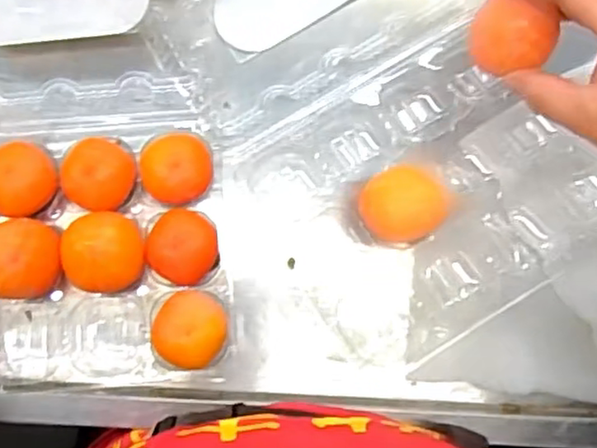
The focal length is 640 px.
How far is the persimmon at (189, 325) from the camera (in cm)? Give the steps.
Opposite edges: (189, 289), (189, 370)
True size ≈ 5.8 cm
Size in the image = 370 − 289 = 81 px
Distance = focal length × true size / size in the image = 640 × 5.8 / 81 = 45.8 cm
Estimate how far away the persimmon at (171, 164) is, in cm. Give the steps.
Opposite edges: (138, 169), (213, 169)
True size ≈ 5.4 cm
Size in the image = 213 − 138 = 75 px
Distance = focal length × true size / size in the image = 640 × 5.4 / 75 = 46.1 cm
